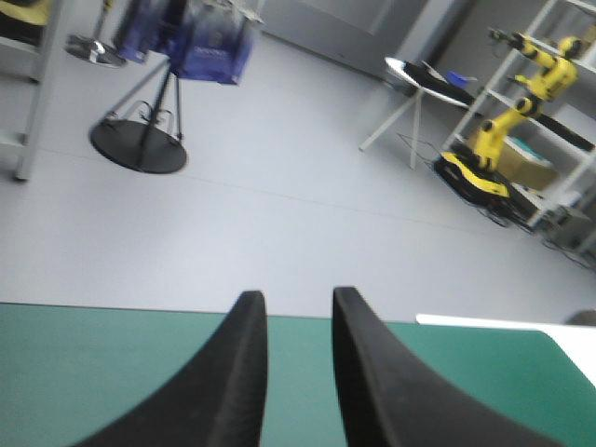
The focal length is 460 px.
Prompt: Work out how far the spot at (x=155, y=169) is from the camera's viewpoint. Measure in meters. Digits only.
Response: 2.50

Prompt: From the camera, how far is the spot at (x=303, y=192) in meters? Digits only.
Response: 3.15

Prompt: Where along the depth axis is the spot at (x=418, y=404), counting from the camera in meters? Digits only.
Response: 0.07

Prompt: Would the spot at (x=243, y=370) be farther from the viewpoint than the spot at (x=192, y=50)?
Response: No

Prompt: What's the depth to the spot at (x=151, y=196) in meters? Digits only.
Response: 2.32

